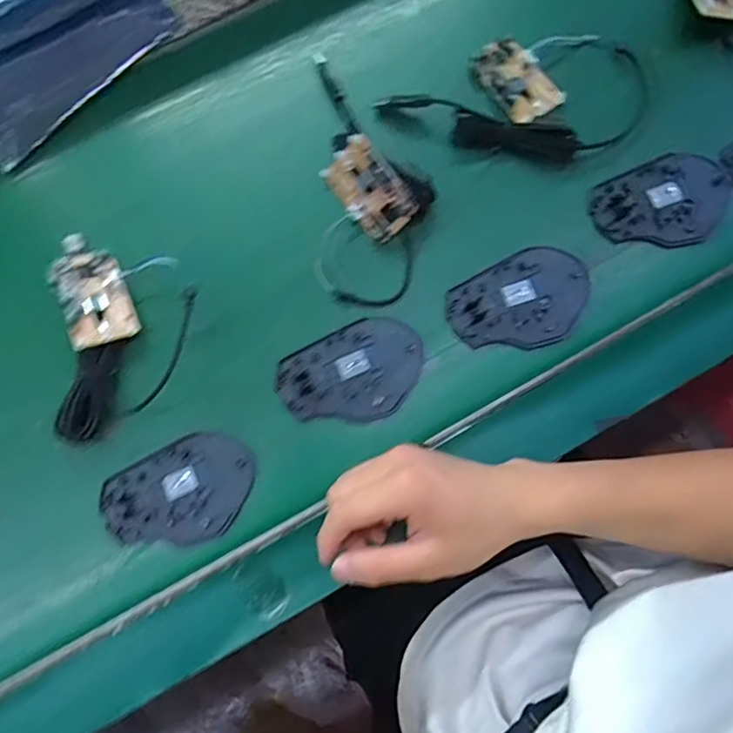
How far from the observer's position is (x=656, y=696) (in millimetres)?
328

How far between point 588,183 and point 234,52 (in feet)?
1.094

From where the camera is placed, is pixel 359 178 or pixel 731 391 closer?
pixel 359 178

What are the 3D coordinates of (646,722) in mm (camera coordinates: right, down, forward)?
(162, 206, 321)

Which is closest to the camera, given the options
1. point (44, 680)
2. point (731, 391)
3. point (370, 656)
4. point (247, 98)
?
point (44, 680)

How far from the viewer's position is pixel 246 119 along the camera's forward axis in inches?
18.49

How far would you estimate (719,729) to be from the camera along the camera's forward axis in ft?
0.859

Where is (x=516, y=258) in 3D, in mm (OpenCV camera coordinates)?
(118, -84, 434)

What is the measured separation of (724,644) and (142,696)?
1.202ft

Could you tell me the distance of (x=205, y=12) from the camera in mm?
502

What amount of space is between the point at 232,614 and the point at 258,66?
45.4cm

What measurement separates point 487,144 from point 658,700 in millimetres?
398

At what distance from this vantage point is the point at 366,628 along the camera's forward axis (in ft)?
1.963

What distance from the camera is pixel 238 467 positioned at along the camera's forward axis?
40.7 cm

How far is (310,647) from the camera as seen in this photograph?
104.1cm

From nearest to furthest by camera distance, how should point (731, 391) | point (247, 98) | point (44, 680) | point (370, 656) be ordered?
1. point (44, 680)
2. point (247, 98)
3. point (370, 656)
4. point (731, 391)

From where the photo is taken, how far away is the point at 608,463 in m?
0.385

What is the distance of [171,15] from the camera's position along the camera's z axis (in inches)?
19.55

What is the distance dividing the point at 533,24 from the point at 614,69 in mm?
251

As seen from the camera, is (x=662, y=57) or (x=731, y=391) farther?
(x=731, y=391)

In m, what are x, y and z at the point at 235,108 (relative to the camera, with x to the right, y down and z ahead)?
(-0.112, -0.222, 0.475)

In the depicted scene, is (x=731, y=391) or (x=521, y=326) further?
(x=731, y=391)

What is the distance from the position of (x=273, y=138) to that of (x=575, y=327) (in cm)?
29.2
